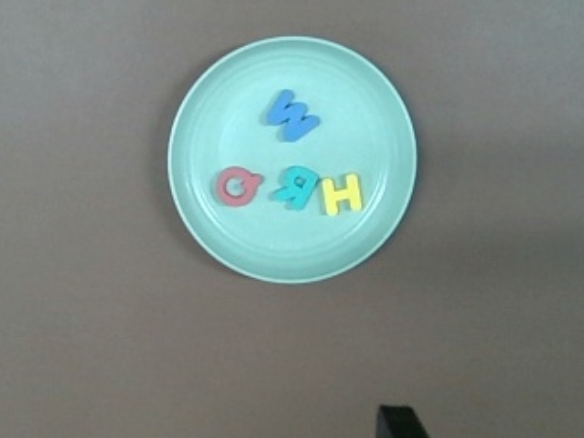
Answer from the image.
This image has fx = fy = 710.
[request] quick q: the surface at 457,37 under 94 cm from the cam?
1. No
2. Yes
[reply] 2
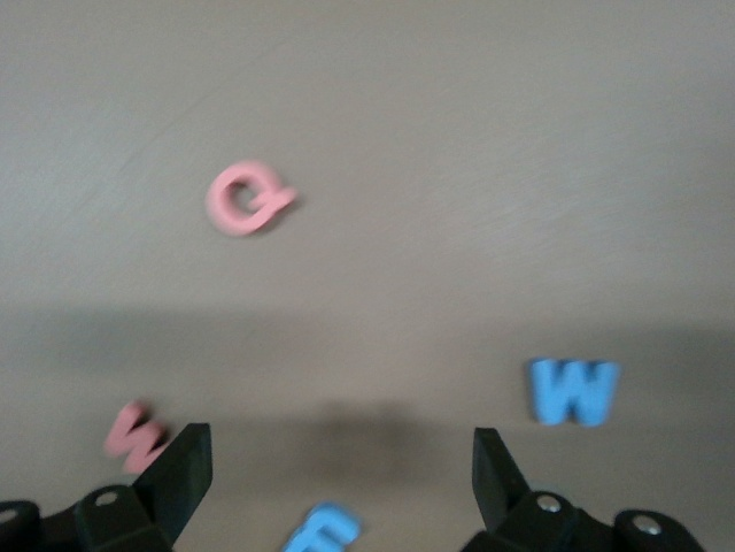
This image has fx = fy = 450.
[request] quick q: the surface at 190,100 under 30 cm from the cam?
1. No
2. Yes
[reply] 2
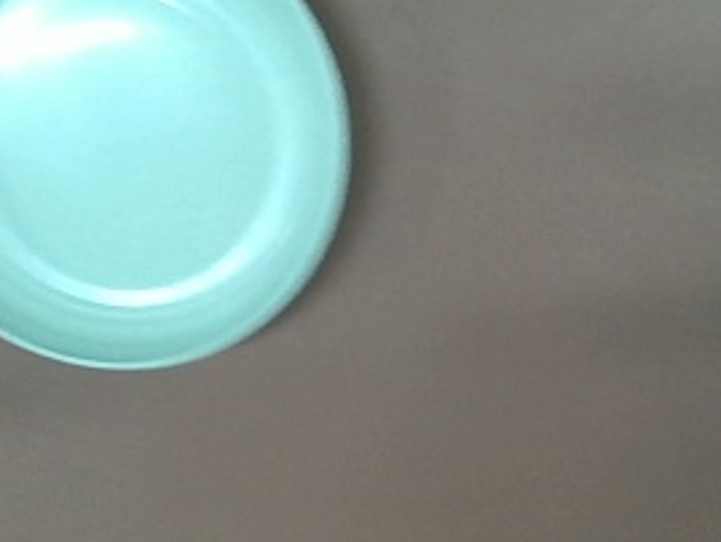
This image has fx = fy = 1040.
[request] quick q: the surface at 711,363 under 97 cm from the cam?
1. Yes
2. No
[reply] 1
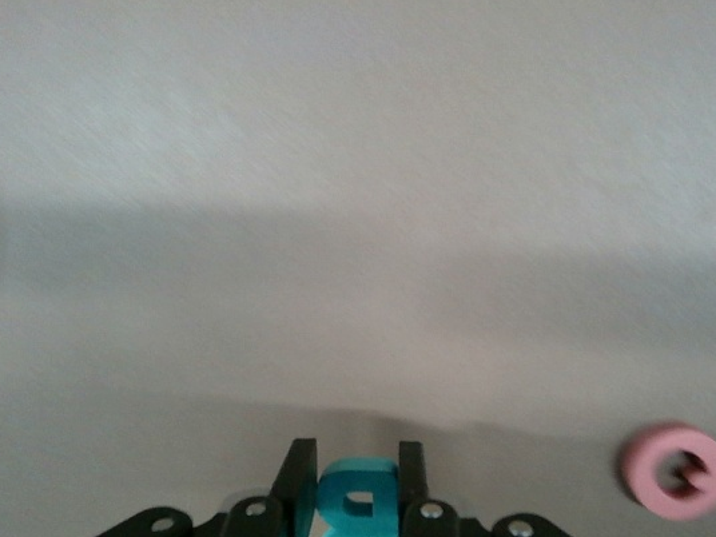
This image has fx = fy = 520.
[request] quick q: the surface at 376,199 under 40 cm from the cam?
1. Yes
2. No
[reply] 1
